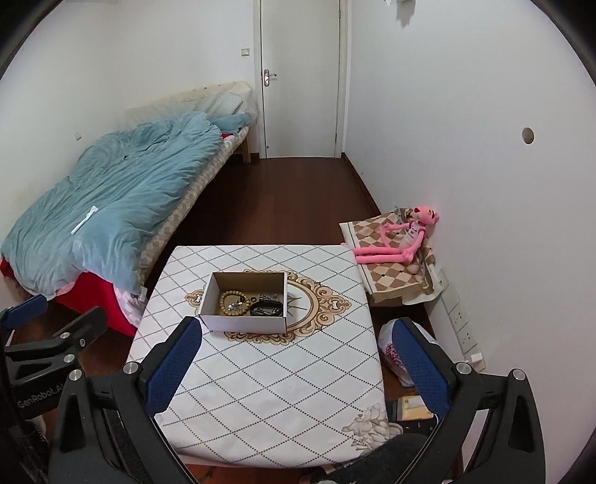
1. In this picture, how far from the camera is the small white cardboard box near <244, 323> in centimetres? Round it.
Around 44 cm.
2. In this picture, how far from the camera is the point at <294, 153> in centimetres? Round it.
Around 244 cm.
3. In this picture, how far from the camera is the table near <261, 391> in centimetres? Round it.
Around 38 cm.
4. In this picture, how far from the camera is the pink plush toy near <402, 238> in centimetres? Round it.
Around 94 cm.
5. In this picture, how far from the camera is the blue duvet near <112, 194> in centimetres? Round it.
Around 82 cm.
